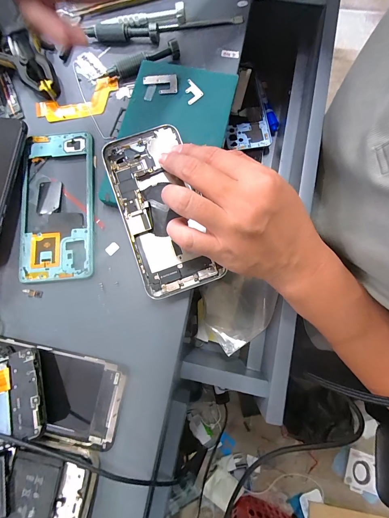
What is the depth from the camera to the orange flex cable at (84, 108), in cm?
29.0
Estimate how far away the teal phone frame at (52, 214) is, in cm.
26.9
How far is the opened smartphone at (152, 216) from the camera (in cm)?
24.6
